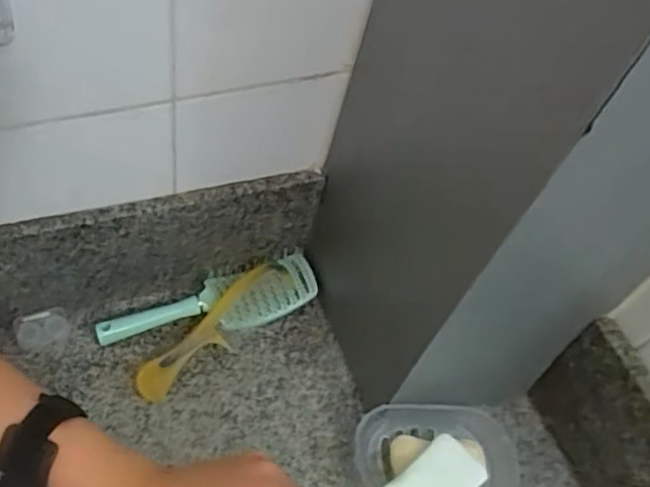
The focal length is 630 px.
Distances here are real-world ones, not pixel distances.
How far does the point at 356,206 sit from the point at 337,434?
238 mm

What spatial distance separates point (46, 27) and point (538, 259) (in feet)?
1.253

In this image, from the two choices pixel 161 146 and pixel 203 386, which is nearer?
pixel 161 146

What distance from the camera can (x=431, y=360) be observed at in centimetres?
56.6

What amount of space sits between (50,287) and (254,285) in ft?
0.718

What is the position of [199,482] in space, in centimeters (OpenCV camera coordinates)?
(-7.2, 13.8, 34.7)

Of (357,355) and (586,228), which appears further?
(357,355)

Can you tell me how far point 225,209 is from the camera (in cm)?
63.8

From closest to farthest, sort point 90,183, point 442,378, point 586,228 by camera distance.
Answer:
point 586,228, point 90,183, point 442,378

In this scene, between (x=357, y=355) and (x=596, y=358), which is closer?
(x=596, y=358)

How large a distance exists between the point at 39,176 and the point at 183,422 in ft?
0.925

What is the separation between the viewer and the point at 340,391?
68.4 cm

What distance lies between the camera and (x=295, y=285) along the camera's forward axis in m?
0.713

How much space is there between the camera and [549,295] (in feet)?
1.778

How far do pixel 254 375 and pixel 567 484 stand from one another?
33.7 cm

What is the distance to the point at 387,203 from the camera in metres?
0.652

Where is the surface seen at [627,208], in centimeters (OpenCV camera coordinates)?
(19.1, -2.0, 45.5)

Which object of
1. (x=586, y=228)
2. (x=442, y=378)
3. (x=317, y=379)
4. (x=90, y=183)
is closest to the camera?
(x=586, y=228)

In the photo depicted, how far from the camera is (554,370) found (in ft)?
2.240

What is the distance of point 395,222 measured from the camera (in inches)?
25.95

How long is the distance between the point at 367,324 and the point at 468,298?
23.4 centimetres

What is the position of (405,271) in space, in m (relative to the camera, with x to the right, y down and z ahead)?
(0.079, 0.032, 0.679)

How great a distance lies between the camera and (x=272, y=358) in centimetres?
68.9
